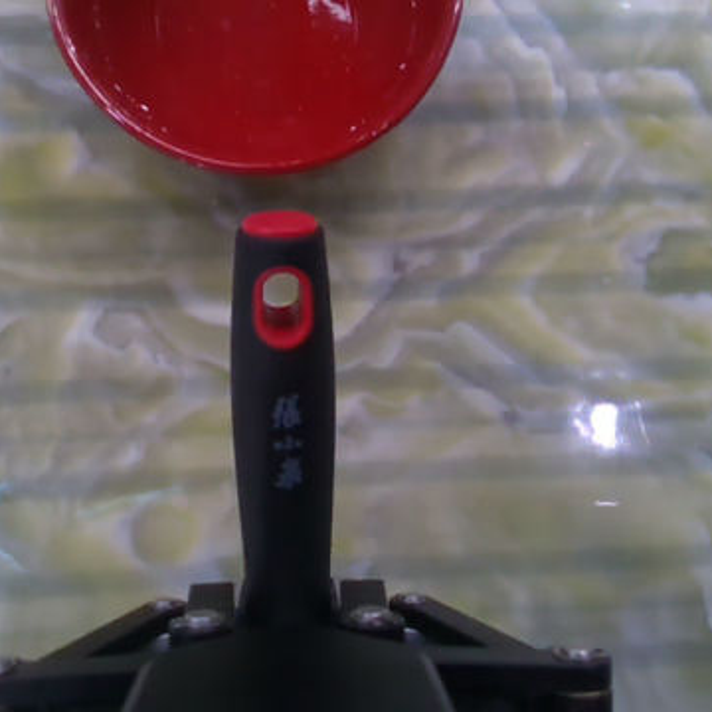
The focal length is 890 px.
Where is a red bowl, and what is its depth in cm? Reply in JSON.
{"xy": [256, 86], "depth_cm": 39.1}
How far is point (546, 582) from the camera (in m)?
0.379
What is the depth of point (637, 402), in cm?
39.0
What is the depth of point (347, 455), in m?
0.381
